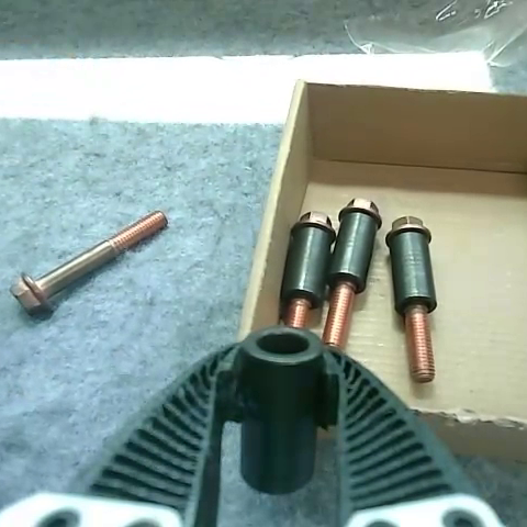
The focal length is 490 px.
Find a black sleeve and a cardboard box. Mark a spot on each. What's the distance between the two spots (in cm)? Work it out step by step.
Black sleeve: at (276, 412), depth ≈ 11.5 cm
Cardboard box: at (449, 132), depth ≈ 24.9 cm
Gap in the image plane ≈ 12.8 cm
Depth gap = 24.9 − 11.5 = 13.4 cm
Distance = √(gap in the image plane² + depth gap²) = √(12.8² + 13.4²) = 18.5 cm
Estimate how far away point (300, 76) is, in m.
0.321
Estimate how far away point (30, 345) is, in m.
0.213
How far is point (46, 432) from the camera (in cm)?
19.2
